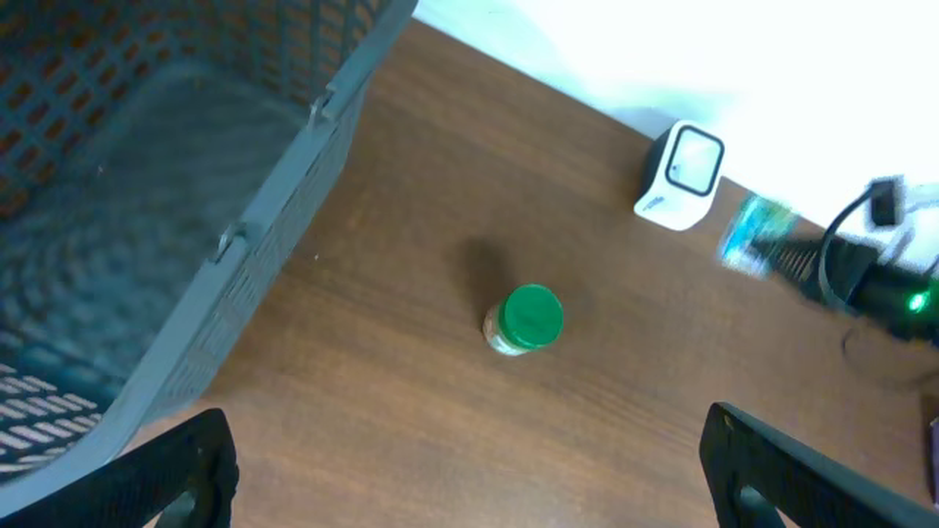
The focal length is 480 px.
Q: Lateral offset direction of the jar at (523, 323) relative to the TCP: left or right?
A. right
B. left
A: A
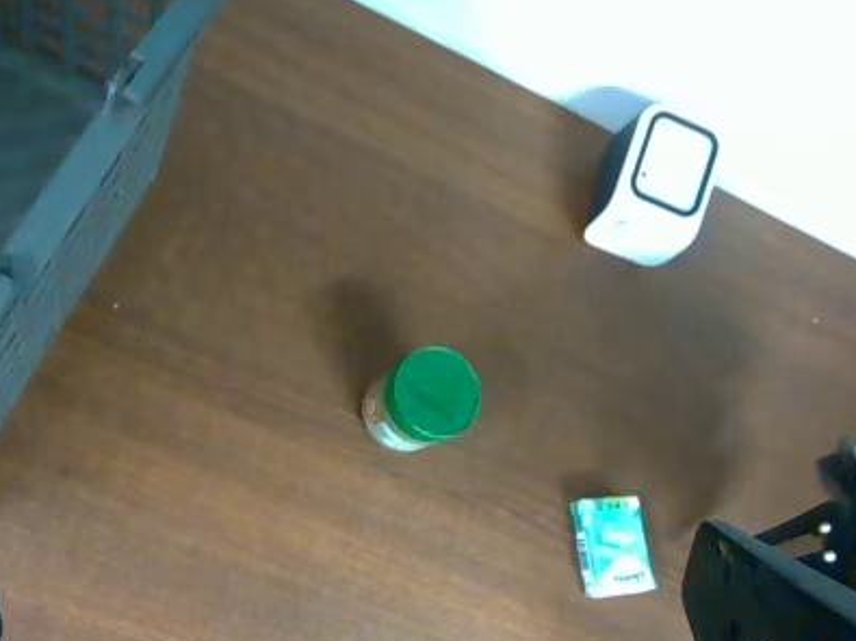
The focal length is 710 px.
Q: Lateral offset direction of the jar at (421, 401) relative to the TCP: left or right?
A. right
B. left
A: A
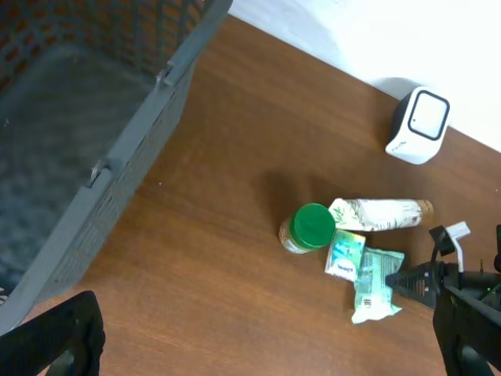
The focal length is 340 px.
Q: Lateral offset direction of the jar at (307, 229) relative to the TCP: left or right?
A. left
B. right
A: B
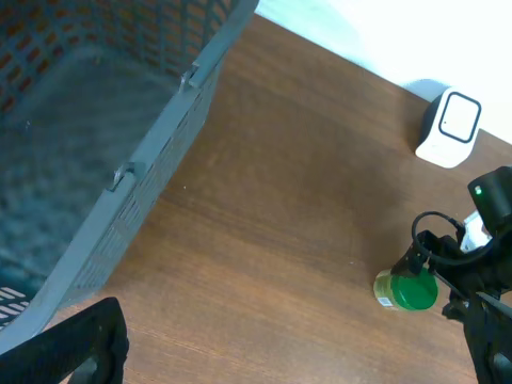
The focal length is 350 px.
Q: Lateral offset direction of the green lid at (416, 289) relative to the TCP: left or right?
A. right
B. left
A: A
